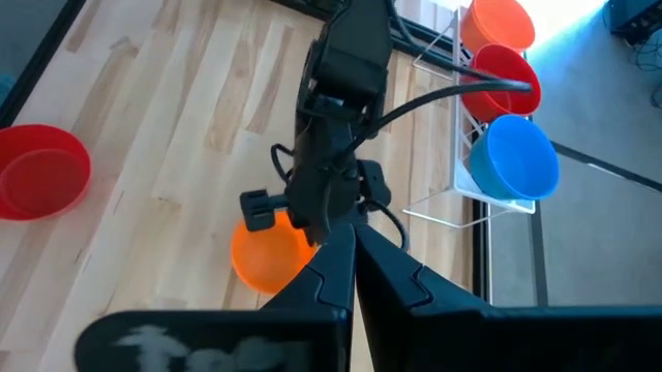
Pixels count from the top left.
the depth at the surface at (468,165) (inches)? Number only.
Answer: 18.6
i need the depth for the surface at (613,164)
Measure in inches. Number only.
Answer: 89.8
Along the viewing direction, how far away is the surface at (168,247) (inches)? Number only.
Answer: 17.7
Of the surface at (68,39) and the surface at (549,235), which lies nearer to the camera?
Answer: surface at (68,39)
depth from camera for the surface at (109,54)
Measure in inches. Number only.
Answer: 19.9
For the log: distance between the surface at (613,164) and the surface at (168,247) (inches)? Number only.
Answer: 111.9
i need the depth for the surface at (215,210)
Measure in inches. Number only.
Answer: 19.1
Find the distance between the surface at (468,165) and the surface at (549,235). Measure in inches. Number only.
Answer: 69.8
